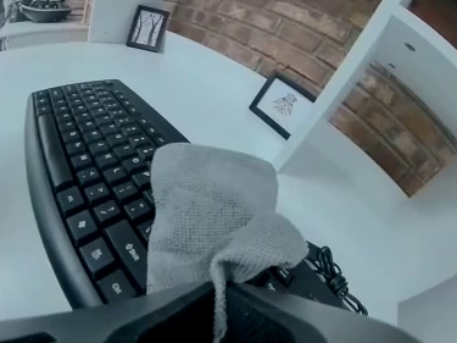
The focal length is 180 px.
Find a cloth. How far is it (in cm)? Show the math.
Location: (219, 230)
Edges: (151, 170), (256, 274)
Size in the image = sqrt((256 - 151)**2 + (274 - 170)**2) = 148 px
Physical size ~ 10.0 cm
Distance from the camera = focal length * physical size / size in the image = 180 * 10.0 / 148 = 12.2 cm
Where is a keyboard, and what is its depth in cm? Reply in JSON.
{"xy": [95, 136], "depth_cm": 15.7}
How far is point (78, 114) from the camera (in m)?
0.17
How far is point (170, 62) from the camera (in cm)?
49.0
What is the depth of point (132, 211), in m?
0.12
